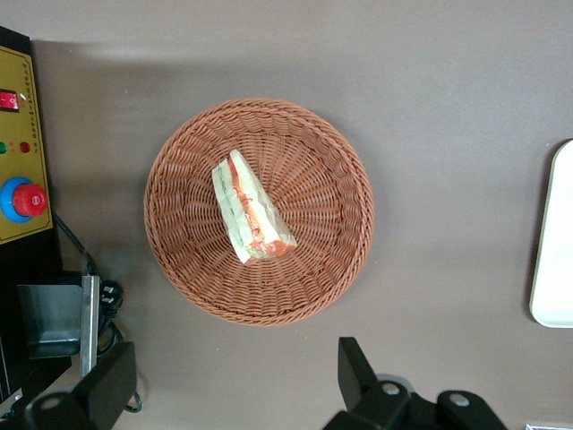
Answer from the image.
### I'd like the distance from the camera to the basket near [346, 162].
418 mm.

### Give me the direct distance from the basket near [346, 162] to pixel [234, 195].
139 mm.

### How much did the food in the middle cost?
I can't tell its price from the photo.

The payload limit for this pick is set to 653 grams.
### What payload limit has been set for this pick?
The payload limit is 653 grams.

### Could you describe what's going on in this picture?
A round woven basket sits on a plain grey surface with what looks like a wrapped sandwich inside it. To the left is a yellow and black control box with a red button and some black cables, and part of a white object shows at the right edge. Dark gripper parts reach in from the bottom.

